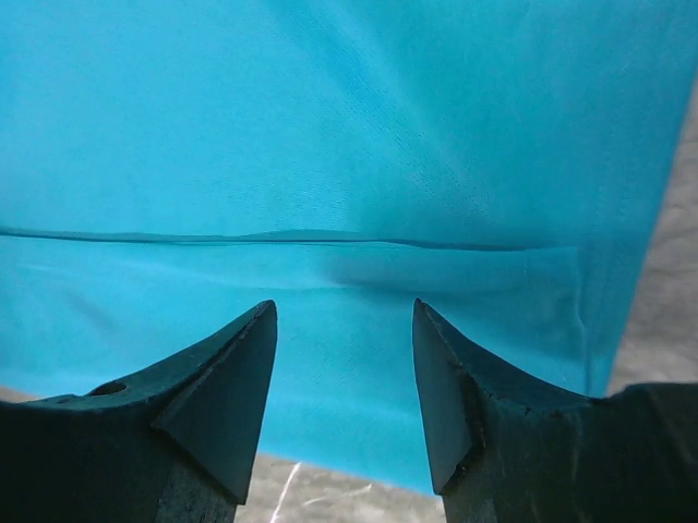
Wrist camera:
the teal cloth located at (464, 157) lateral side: right
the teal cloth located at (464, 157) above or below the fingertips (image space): above
